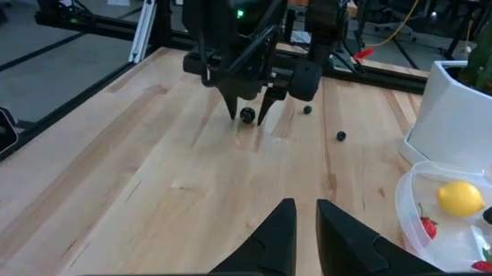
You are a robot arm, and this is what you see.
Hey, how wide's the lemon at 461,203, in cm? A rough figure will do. 5 cm.
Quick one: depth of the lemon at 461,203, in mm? 351 mm.
